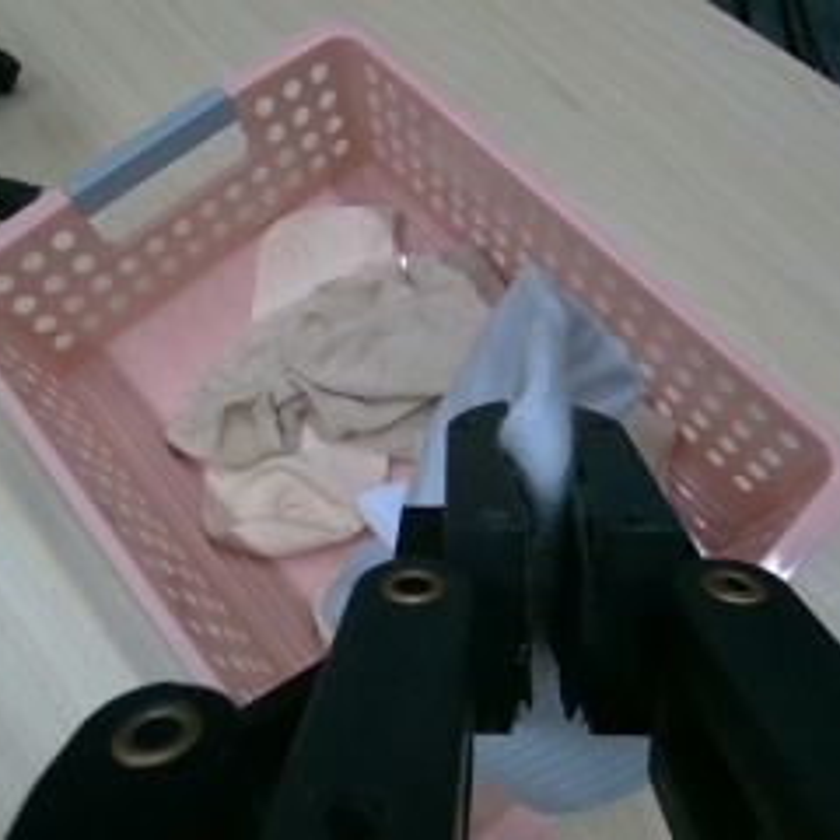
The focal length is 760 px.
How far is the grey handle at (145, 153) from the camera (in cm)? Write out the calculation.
Physical span ≈ 7.7 cm
Edges: (75, 201), (229, 98)
Span in the image = √((229 − 75)² + (201 − 98)²) = 185 px
Depth = focal length × physical span ÷ span in the image = 760 × 7.7 ÷ 185 = 31.6 cm
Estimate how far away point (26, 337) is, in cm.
33.4
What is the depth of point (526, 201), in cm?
31.1
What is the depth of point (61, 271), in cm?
32.5
